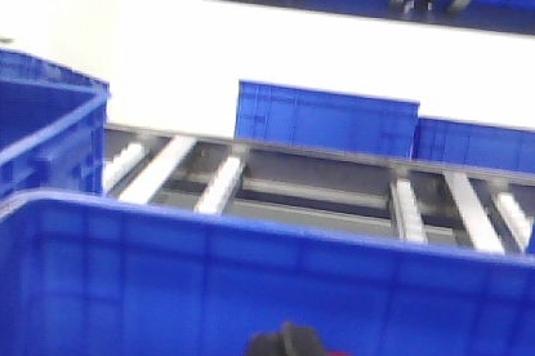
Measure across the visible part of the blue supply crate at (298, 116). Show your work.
True size ≈ 43.5 cm
Edge pixels: (238, 109), (413, 130)
Size in the image = √((413 - 238)² + (130 - 109)²) = 176 px
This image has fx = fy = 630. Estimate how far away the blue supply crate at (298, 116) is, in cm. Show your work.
Depth = focal length × true size / size in the image = 630 × 43.5 / 176 = 155.7 cm
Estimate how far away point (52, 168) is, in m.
0.616
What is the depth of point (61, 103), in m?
0.781
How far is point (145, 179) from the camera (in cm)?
93.2
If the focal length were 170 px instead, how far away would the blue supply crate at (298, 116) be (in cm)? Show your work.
Depth = focal length × true size / size in the image = 170 × 43.5 / 176 = 42.0 cm
